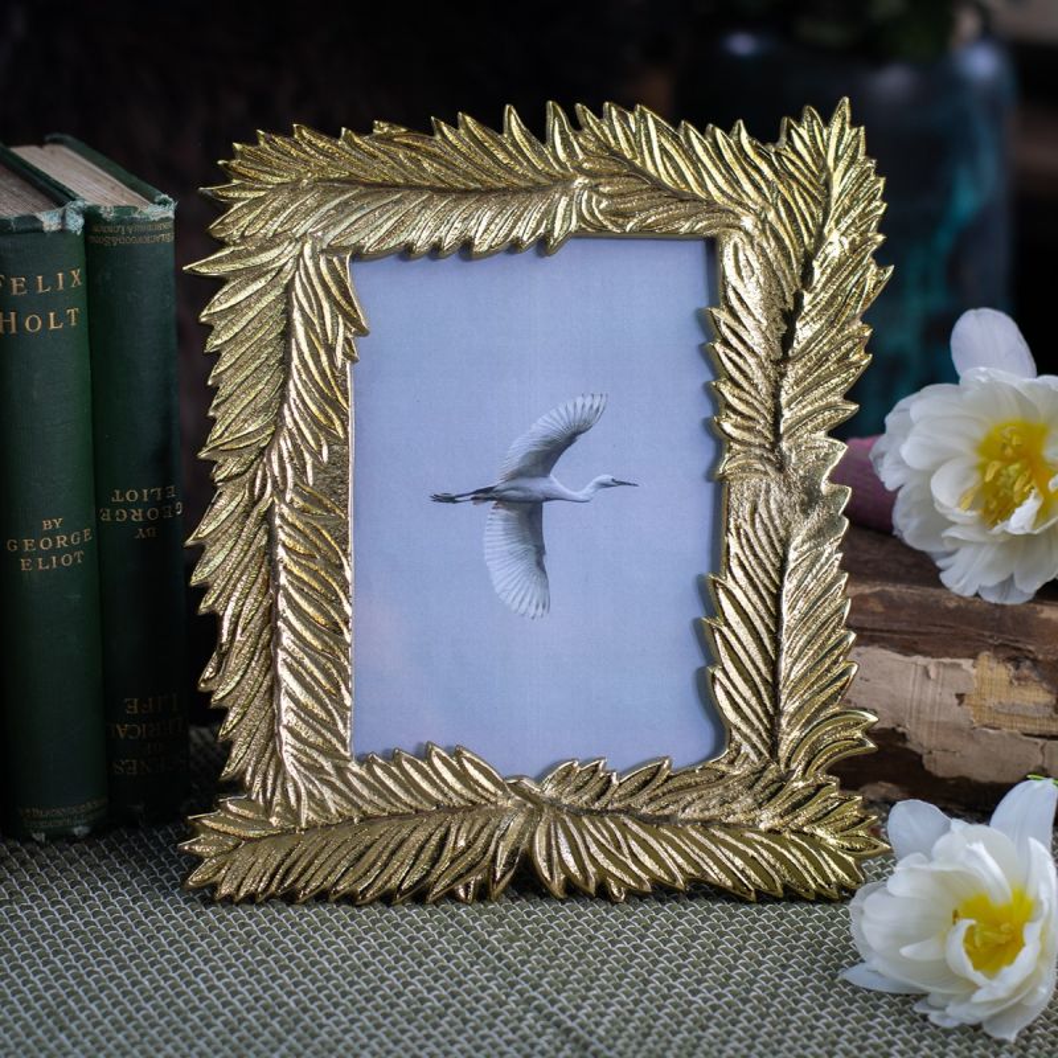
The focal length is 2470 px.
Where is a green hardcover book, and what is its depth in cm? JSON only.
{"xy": [131, 475], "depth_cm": 76.9}
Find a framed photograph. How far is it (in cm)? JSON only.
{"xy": [534, 507], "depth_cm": 74.2}
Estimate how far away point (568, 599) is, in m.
0.75
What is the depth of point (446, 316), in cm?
73.3
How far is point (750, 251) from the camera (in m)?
0.74
